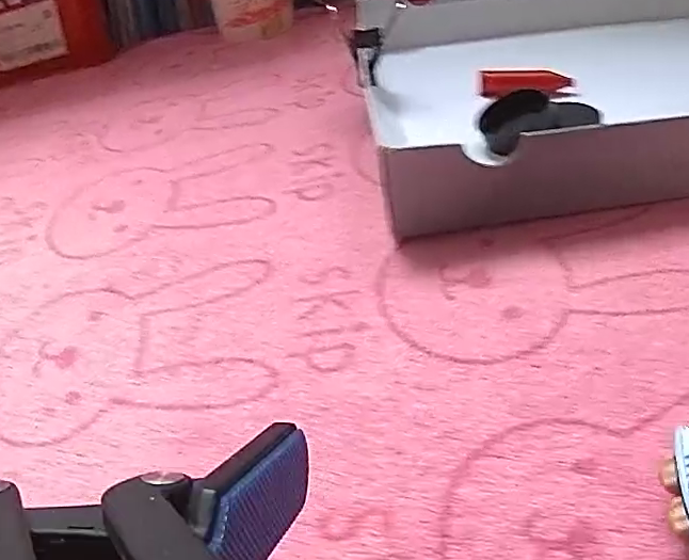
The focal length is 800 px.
Query: How big is the depth gap between the spot at (x=49, y=322) and the spot at (x=416, y=410)?
A. 94 mm B. 67 mm
Result: B
Query: How big is the depth gap between the spot at (x=38, y=33) and the spot at (x=303, y=404)?
A. 228 mm B. 503 mm C. 339 mm D. 153 mm
Result: C
Query: How big is the depth gap between the spot at (x=6, y=153) and the spot at (x=477, y=132)?
A. 20 mm B. 34 mm C. 105 mm D. 60 mm
Result: C
Query: What distance separates the spot at (x=543, y=417) from the camera?
A. 203 mm B. 138 mm
Result: A
Query: Length of the straight line joining the spot at (x=303, y=404) and the spot at (x=6, y=153)?
A. 441 mm B. 314 mm
Result: B
